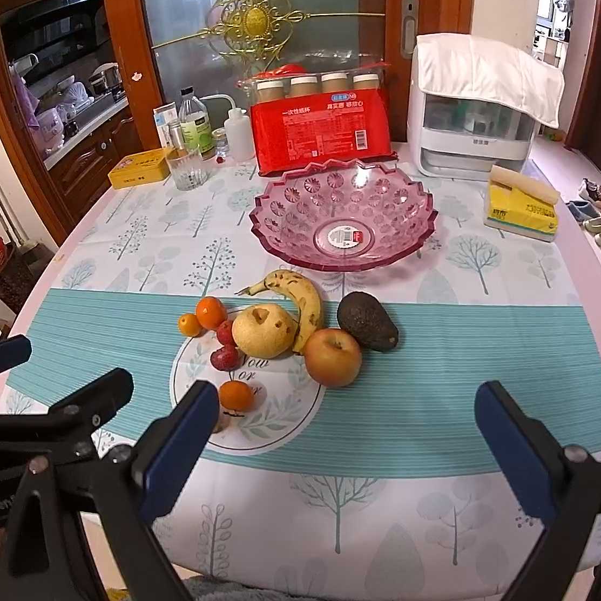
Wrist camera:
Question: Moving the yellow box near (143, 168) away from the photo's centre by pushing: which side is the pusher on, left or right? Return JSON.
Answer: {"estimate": "right"}

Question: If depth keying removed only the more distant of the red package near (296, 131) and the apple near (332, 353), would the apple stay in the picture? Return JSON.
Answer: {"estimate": "yes"}

